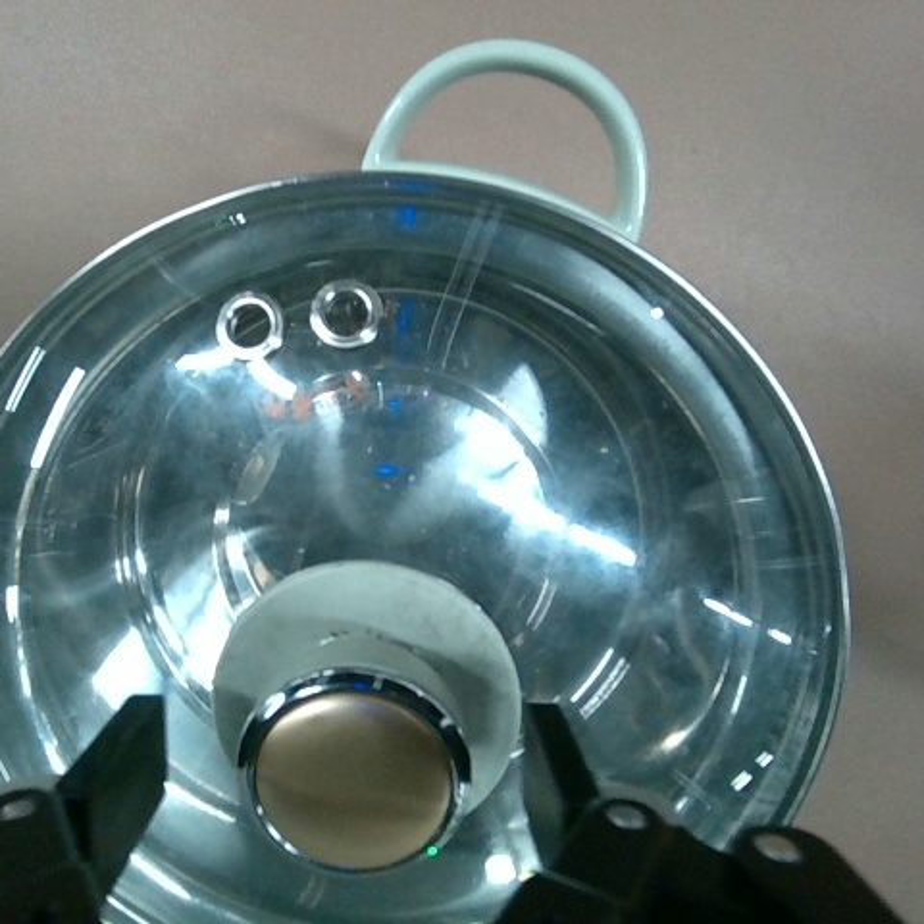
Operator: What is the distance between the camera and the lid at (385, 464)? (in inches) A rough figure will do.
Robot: ~8 inches.
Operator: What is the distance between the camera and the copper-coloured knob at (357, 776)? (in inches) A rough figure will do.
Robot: ~5 inches.
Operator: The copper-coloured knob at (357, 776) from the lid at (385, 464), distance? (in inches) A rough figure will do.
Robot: ~3 inches.
